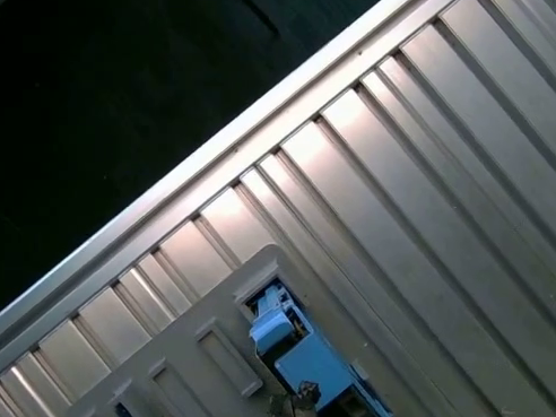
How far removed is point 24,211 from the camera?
1.085m

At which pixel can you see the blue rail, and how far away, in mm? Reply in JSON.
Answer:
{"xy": [297, 355], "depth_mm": 187}

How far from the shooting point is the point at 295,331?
197 mm

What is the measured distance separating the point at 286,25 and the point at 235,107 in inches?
9.53

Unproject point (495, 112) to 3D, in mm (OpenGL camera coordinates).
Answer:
(164, 73, -346)

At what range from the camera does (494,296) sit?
1.115ft

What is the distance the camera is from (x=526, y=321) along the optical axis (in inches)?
13.39

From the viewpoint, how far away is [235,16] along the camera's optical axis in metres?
1.120

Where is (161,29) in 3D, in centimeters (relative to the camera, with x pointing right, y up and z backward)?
(-29.4, 44.7, -111.5)

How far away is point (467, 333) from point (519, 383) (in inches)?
2.14

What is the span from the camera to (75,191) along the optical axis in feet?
3.572

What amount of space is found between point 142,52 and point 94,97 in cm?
16.6

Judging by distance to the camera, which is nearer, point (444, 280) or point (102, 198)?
point (444, 280)

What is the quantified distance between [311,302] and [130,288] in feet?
0.445

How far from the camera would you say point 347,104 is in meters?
0.344

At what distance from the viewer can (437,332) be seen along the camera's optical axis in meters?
0.337

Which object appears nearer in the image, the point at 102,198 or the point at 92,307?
the point at 92,307

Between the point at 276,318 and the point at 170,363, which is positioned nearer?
the point at 276,318
